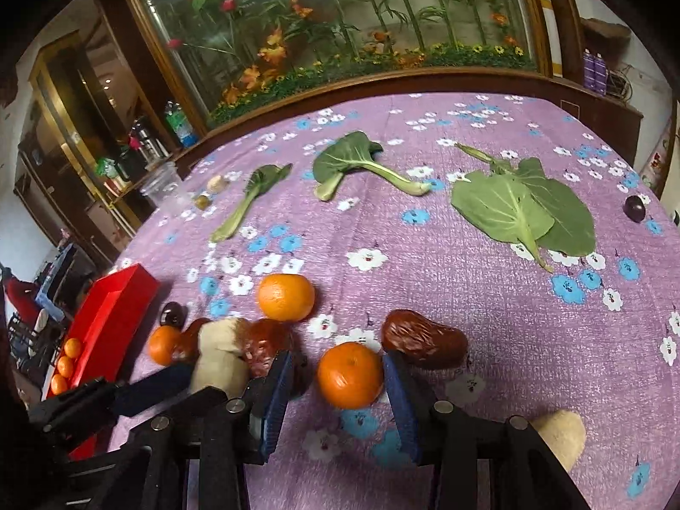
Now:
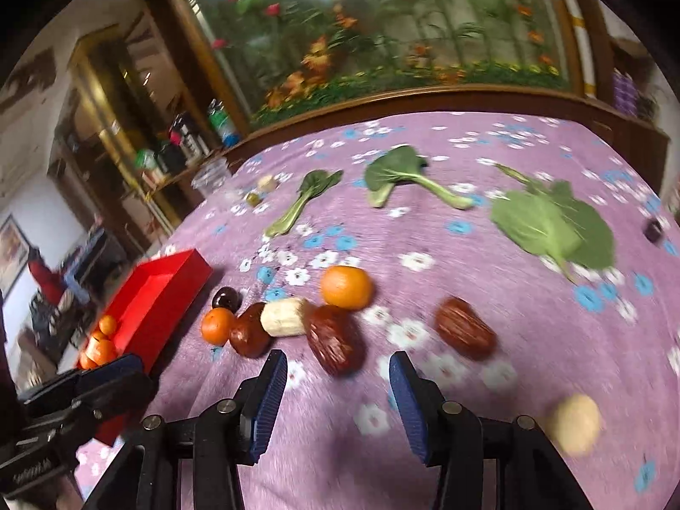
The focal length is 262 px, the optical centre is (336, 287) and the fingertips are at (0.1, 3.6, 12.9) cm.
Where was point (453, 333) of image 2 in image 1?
[403, 344]
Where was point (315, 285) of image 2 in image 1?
[257, 294]
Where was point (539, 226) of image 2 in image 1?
[507, 210]
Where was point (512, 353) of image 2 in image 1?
[479, 360]
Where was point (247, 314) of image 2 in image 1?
[189, 332]
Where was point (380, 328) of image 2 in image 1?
[325, 340]
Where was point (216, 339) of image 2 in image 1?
[162, 360]
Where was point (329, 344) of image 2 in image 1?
[265, 364]
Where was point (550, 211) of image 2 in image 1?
[519, 192]
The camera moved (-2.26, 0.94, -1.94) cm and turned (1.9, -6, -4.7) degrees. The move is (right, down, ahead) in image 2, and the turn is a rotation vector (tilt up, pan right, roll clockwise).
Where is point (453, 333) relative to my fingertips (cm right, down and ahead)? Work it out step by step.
In image 1: (403, 344)
Lens distortion: small
With the camera's turn undone = (403, 344) rotated by (-1.9, 6, 4.7) degrees = (428, 362)
Shift in y = 362 − 333 = 29 px
Pixels from centre = 362 − 287 = 75 px
Depth = (focal length × move down − pixels from centre × move ahead) / shift = (262 × 0.94 − 75 × (-1.94)) / 29 = (246.28 − (-145.5)) / 29 = 391.78 / 29 = 13.5 cm
Right of the camera ≈ 6.6 cm
Down from the camera ≈ 2.6 cm
From the fingertips = (right, down, depth) − fingertips = (6.6, 2.6, 13.5) − (0.1, 3.6, 12.9) = (6.5, -1.0, 0.6) cm
Would the fingertips close on that exact spot? no
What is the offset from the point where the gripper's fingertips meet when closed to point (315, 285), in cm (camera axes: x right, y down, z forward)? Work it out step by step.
In image 1: (257, 294)
Lens distortion: small
With the camera's turn undone = (257, 294) rotated by (-1.9, 6, 4.7) degrees = (285, 297)
Shift in x = 285 − 315 = -30 px
Pixels from centre = 285 − 336 = -51 px
Depth = (focal length × move right − pixels from centre × move ahead) / shift = (262 × (-2.26) − (-51) × (-1.94)) / (-30) = (-592.12 − 98.94) / (-30) = -691.06 / (-30) = 23.0 cm
Right of the camera = (x − centre x) × depth / focal length = (315 − 336) × 23.0 / 262 = -1.8 cm
Down from the camera = (y − centre y) × depth / focal length = (285 − 287) × 23.0 / 262 = -0.2 cm
From the fingertips = (right, down, depth) − fingertips = (-1.8, -0.2, 23.0) − (0.1, 3.6, 12.9) = (-1.9, -3.8, 10.1) cm
Would the fingertips close on that exact spot? no
